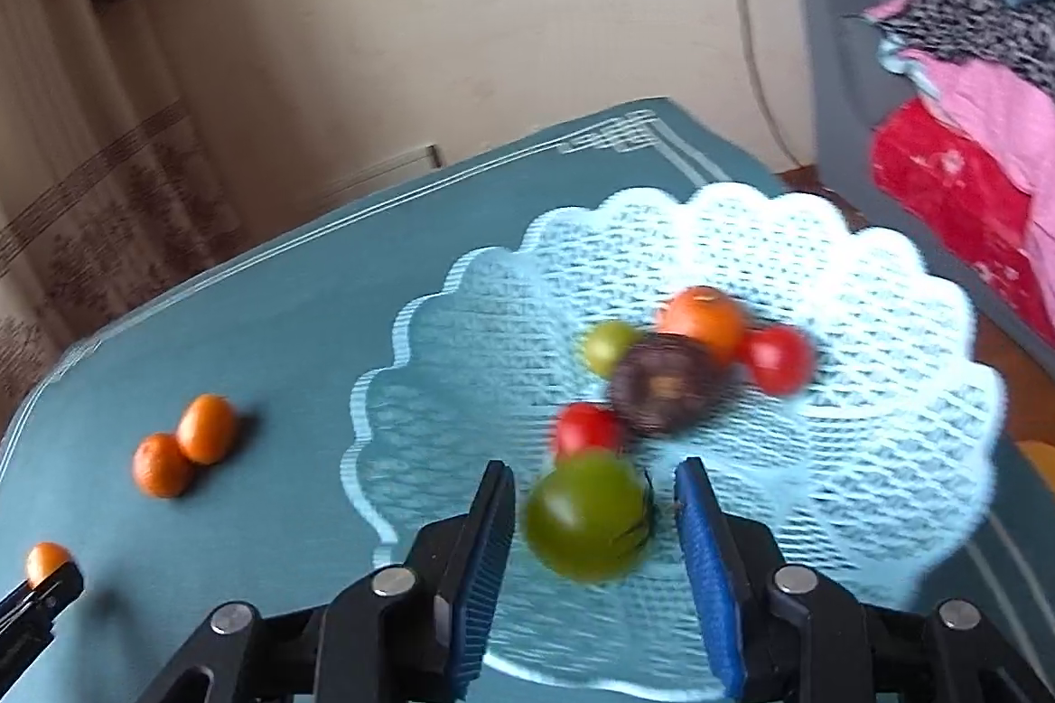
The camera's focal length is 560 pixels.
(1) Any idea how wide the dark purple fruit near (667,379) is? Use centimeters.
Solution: 4.1 centimeters.
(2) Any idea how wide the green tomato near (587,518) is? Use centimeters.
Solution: 2.7 centimeters.
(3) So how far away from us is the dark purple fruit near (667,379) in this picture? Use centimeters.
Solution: 20.1 centimeters.
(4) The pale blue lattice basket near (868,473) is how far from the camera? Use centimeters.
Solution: 17.1 centimeters.
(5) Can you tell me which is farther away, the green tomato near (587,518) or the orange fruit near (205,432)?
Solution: The orange fruit.
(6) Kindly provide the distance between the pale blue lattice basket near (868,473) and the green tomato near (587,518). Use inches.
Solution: 4.5 inches.
